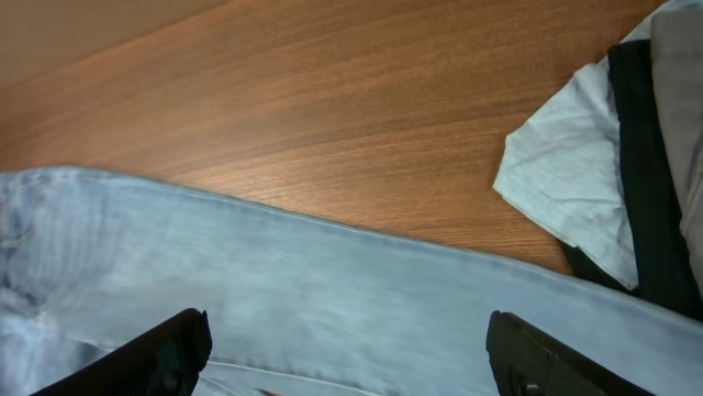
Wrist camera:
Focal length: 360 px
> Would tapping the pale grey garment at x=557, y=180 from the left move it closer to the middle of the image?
no
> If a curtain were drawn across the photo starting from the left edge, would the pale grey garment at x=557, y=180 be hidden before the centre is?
no
